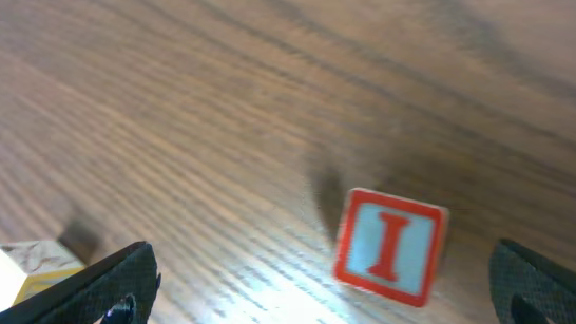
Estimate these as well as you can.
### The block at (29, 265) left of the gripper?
yes

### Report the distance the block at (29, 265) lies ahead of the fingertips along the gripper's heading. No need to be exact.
The axial distance from the jaws to the block at (29, 265) is 5 centimeters.

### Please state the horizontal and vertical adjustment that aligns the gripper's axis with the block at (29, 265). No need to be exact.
To line the gripper up with the block at (29, 265) in its own frame, it should move 14 centimeters left and 5 centimeters down.

